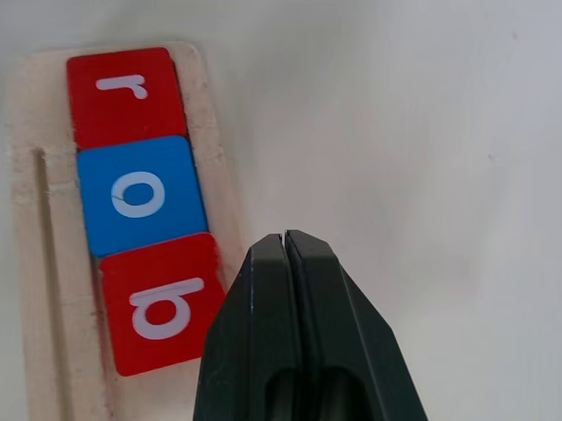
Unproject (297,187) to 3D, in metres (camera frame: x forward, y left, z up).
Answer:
(0.124, -0.005, 0.007)

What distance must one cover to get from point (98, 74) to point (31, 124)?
2.5 cm

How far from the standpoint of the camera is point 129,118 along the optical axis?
0.114 metres

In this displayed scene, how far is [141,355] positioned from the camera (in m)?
0.095

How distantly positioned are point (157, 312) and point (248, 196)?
0.043m

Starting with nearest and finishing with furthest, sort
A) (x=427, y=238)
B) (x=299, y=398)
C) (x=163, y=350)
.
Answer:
(x=299, y=398), (x=163, y=350), (x=427, y=238)

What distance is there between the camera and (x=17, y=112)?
11.2 cm

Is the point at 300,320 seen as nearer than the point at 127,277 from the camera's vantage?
Yes

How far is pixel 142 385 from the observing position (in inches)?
3.81

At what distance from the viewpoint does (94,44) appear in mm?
127

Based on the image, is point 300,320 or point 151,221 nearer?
point 300,320

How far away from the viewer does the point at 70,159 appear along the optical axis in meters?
0.109

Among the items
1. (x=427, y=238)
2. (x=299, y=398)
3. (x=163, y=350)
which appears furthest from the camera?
(x=427, y=238)

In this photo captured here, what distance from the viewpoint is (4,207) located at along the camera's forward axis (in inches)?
4.27

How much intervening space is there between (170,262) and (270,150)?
0.048 meters

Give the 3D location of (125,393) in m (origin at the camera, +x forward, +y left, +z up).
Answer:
(0.096, 0.039, -0.046)

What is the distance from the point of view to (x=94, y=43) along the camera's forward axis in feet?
0.418

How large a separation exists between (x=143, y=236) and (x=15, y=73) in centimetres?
7.0

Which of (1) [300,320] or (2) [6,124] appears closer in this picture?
(1) [300,320]

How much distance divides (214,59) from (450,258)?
4.06 inches

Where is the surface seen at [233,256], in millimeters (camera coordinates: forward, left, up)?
(109, 13, -13)

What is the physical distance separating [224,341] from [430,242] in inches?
3.48

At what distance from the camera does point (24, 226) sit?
0.337 feet
